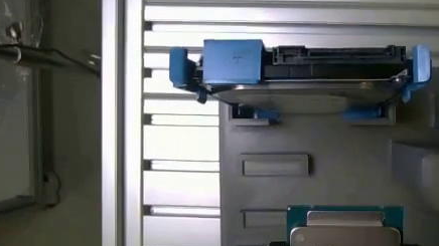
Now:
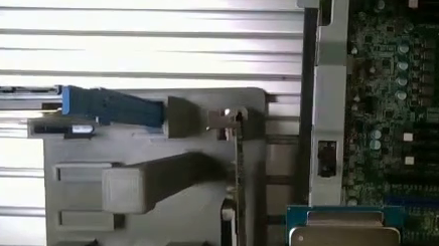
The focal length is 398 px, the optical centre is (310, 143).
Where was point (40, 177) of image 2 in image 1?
[213, 171]
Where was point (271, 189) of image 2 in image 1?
out of view
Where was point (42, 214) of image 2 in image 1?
[212, 214]
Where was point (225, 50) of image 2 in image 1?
[432, 24]
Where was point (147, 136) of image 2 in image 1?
[344, 123]
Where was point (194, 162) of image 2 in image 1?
hidden
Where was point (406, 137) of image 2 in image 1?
out of view
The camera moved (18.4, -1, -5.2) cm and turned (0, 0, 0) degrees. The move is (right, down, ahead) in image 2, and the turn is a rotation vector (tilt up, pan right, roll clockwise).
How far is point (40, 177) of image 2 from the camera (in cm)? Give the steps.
Match in image 1: (213, 171)
Lens distortion: small
With the camera's turn undone = (213, 171) rotated by (0, 0, 0) degrees = (213, 171)
Disparity in x = 213 - 40 = 173 px
Pixels from centre = 213 - 310 = -97 px
Depth = (focal length * move right - pixels from centre * move ahead) / disparity = (398 * 18.4 - (-97) * (-5.2)) / 173 = (7323.2 - 504.4) / 173 = 6818.8 / 173 = 39.4 cm
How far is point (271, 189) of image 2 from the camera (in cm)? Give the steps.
Match in image 1: out of view, so can't triangulate
Depth ~ 38.5 cm
